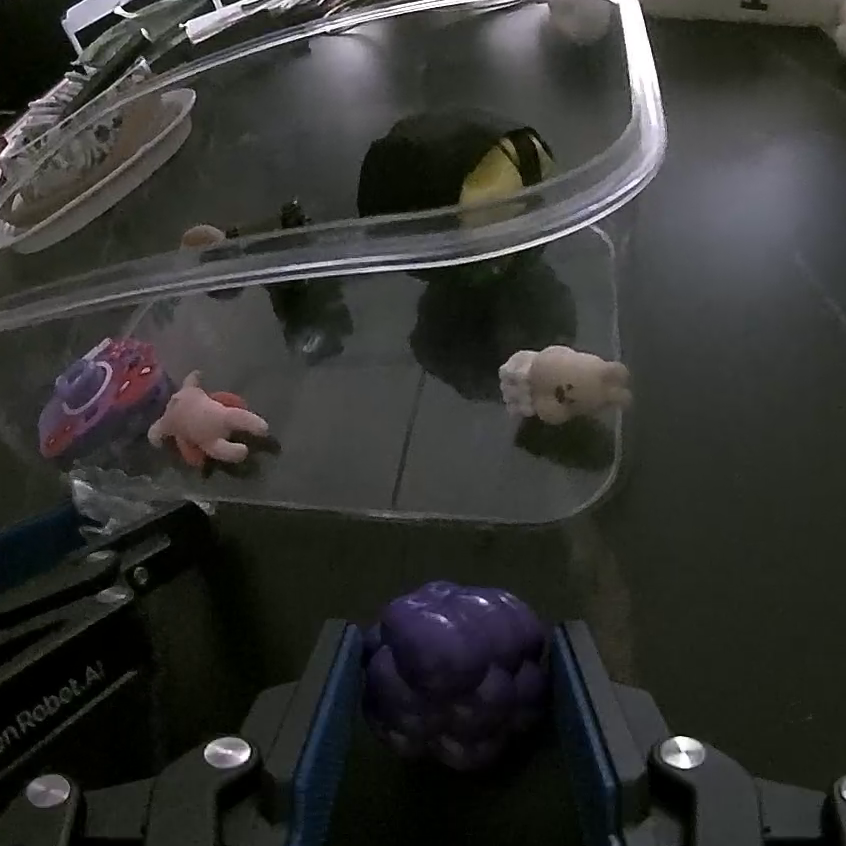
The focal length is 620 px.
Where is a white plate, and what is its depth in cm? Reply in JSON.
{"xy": [108, 192], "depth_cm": 34.2}
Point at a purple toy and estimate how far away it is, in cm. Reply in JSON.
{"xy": [458, 679], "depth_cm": 10.4}
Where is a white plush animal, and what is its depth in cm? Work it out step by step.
Location: (558, 381)
Edge pixels: (501, 393), (628, 374)
Apparent span = sqrt((628 - 501)^2 + (393 - 374)^2) = 128 px
True span ≈ 3.4 cm
Depth = focal length * true span / apparent span = 620 * 3.4 / 128 = 16.5 cm
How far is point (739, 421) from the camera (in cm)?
16.1
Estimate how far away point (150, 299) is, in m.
0.095
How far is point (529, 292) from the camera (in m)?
0.207
